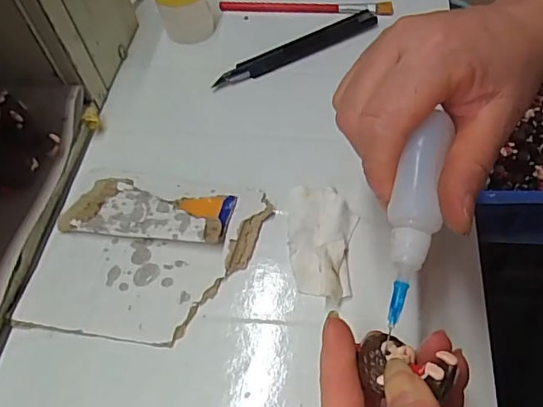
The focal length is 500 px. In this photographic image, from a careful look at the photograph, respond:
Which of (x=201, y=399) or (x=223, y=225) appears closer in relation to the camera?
(x=201, y=399)

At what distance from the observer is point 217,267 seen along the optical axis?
28.9 cm

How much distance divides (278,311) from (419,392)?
11.4 cm

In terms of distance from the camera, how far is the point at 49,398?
0.263 meters

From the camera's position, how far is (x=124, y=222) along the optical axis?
0.307 m

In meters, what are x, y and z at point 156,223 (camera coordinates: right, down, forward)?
(-0.064, 0.012, 0.303)

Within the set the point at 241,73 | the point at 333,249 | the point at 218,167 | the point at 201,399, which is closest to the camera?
the point at 201,399

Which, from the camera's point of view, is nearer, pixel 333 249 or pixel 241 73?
pixel 333 249

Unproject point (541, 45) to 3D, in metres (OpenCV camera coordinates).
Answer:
(0.125, -0.074, 0.216)

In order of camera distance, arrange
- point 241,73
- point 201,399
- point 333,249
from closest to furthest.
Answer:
point 201,399, point 333,249, point 241,73

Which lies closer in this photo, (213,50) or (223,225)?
(223,225)

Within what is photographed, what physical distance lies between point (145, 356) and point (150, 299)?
3.0 cm

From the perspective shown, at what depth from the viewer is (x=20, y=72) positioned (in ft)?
1.147

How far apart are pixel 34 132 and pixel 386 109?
229 millimetres

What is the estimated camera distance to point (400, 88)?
195 millimetres

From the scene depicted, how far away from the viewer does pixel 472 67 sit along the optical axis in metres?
0.197

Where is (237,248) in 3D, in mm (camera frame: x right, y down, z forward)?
(-18, 26, 295)

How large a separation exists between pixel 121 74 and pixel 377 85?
0.252 meters

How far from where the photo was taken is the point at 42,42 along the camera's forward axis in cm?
32.6

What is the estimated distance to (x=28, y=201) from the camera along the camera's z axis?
31.8 cm

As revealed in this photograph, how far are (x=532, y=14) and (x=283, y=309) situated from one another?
195 mm

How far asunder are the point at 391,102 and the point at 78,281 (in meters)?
0.200

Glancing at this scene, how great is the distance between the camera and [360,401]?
18.9 cm
